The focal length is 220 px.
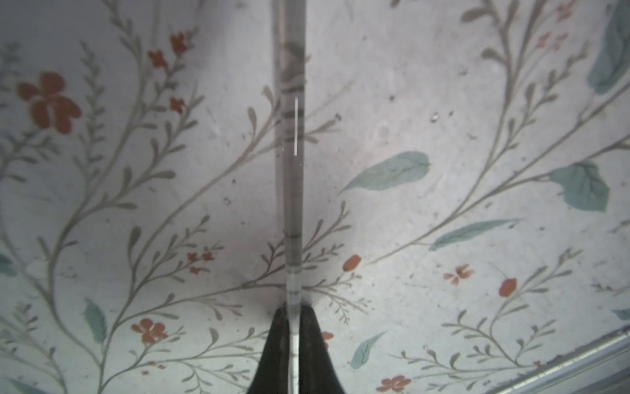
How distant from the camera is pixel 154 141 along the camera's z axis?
6.2cm

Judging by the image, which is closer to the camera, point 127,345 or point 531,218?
point 531,218

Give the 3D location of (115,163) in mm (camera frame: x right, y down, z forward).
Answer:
(-53, -9, 64)

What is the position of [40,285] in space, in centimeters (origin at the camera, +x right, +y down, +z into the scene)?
(-9.8, 3.3, 8.4)

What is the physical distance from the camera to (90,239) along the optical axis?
76 millimetres

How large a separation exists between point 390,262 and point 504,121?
0.179 feet

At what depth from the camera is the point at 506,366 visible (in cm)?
12.2

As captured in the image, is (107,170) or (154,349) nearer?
(107,170)

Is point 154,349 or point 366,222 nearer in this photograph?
point 366,222

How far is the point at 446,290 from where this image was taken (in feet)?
0.305

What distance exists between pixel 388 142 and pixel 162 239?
8.0cm

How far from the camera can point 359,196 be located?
0.072 m

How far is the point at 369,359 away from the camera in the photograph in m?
0.114

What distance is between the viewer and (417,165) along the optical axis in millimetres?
68

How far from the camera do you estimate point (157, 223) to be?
0.242 ft

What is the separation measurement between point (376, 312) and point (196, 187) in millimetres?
89

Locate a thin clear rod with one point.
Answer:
[289, 164]

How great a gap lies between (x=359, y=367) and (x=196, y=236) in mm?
107

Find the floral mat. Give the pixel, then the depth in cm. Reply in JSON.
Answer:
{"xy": [443, 119], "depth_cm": 6.3}
